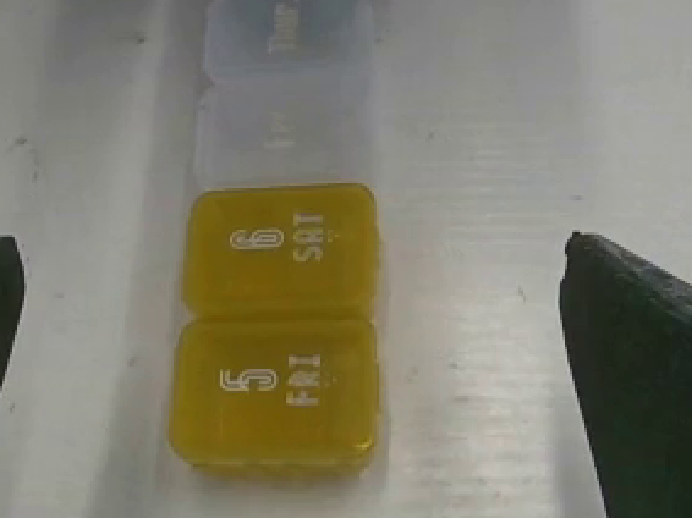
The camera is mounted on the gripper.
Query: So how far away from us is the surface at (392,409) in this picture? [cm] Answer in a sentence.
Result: In camera coordinates, the surface at (392,409) has a depth of 20.8 cm.
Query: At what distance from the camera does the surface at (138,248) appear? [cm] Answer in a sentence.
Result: From where the picture was taken, the surface at (138,248) is about 23.1 cm away.
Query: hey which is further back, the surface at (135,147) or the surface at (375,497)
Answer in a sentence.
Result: Between the surface at (375,497) and the surface at (135,147), the one that lies farther from the camera is the surface at (135,147).
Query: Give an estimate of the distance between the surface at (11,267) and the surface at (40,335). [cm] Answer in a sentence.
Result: Measured in 3D, the distance from the surface at (11,267) to the surface at (40,335) is 7.9 cm.
